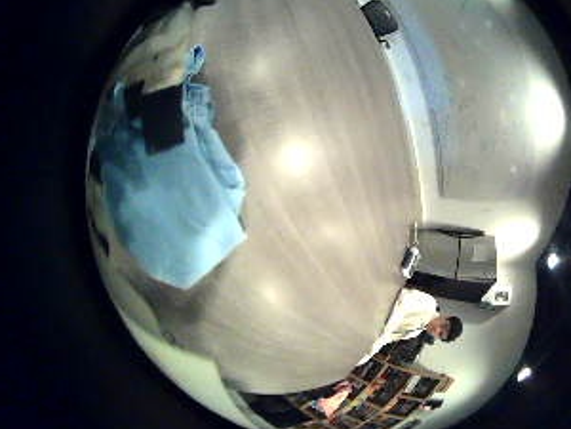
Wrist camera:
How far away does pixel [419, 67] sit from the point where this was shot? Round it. 0.44 m
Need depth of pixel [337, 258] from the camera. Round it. 0.31 m
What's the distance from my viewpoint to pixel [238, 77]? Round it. 0.16 m
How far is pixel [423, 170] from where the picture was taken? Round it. 1.12 m
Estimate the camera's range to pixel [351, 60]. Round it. 0.24 m
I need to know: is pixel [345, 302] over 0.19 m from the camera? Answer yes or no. yes
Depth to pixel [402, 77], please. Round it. 0.65 m
